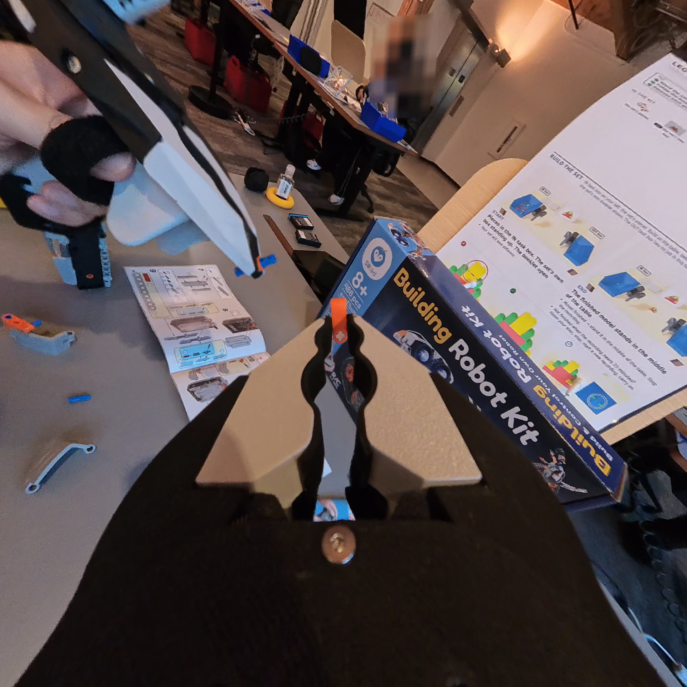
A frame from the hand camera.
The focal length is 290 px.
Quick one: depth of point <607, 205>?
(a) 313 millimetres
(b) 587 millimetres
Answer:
a
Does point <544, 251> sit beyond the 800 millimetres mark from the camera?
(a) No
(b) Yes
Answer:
a
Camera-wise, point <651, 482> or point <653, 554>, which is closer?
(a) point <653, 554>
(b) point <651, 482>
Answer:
a
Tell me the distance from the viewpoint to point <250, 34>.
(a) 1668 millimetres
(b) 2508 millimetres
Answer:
b
